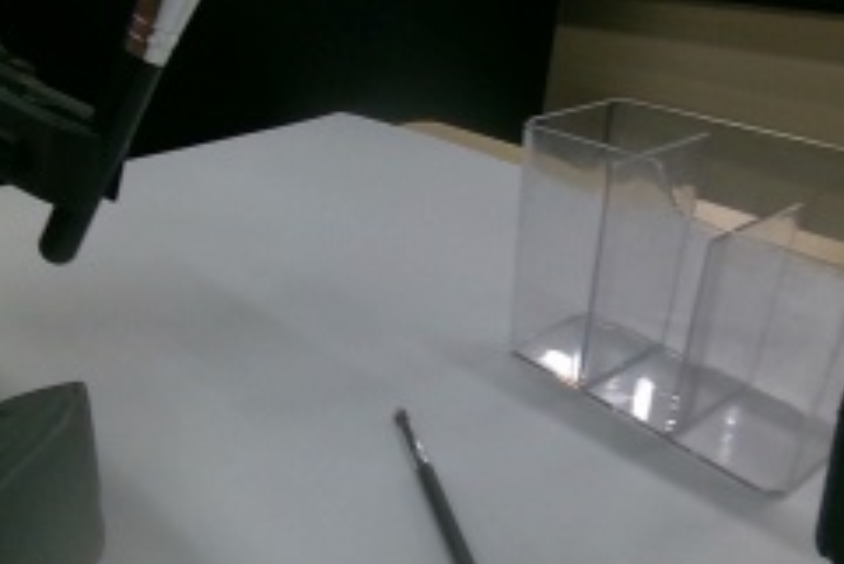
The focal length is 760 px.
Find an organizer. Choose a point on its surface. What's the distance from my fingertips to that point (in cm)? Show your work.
Where the fingertips would meet: at (451, 403), depth ≈ 11.2 cm
Organizer: at (723, 239), depth ≈ 23.3 cm
Forward = object depth - fingertip depth = 23.3 - 11.2 = 12.1 cm
Right of the fingertips ≈ 9.3 cm
Down from the fingertips ≈ -4.3 cm
Distance = sqrt(forward^2 + right^2 + down^2) = sqrt(12.1^2 + 9.3^2 + (-4.3)^2) = 15.9 cm
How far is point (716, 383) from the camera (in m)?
0.253
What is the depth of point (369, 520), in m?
0.248
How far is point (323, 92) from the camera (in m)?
1.028
